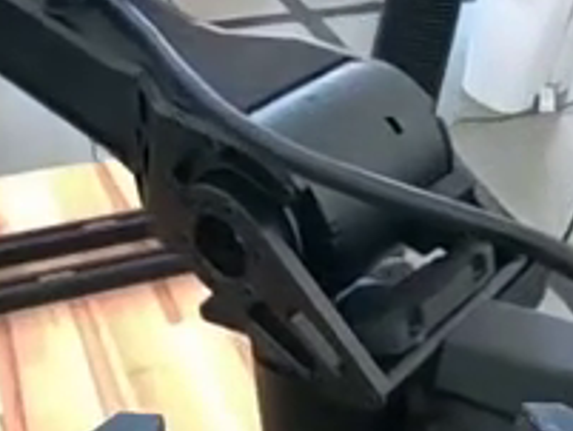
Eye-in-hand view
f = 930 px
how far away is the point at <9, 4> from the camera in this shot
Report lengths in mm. around 314 millimeters
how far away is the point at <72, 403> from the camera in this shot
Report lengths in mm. around 661 millimeters
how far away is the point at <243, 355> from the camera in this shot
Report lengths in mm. around 716 millimeters
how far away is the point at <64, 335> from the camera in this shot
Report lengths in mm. around 716 millimeters
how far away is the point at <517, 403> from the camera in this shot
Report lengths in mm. around 241 millimeters
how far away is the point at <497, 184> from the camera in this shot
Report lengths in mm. around 2371 millimeters
